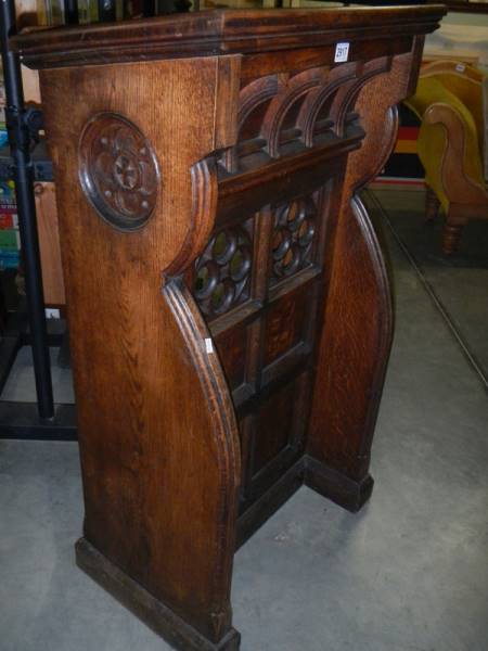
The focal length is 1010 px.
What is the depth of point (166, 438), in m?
1.708
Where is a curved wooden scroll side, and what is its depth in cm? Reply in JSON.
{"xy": [355, 314], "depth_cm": 208.5}
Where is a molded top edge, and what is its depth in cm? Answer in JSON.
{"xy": [219, 34], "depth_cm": 133.3}
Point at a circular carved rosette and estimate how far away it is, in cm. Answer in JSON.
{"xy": [118, 170], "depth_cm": 156.5}
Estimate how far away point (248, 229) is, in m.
1.769
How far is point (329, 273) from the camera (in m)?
2.054
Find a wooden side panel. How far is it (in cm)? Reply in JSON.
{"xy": [150, 335], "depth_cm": 164.4}
